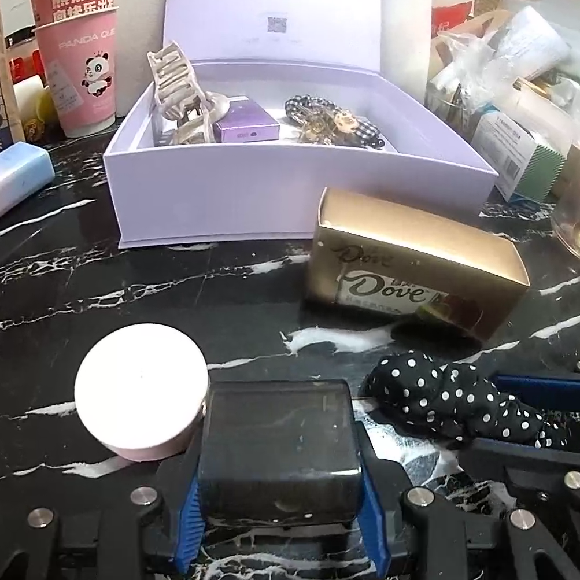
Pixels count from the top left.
**When the round pink-white jar and the black polka-dot hair clip are slid together sideways, which edge of the black polka-dot hair clip makes contact, left or right?**
left

**If you trim the photo inward from its left edge, which gets cut off first, the black polka-dot hair clip or the round pink-white jar?**
the round pink-white jar

**Which side, right or left, should the arm veer to avoid clipping the gold Dove box at (413, 265)?**
left

**Rotating the image by a half turn, which half holds the gold Dove box at (413, 265), right or left?**
left

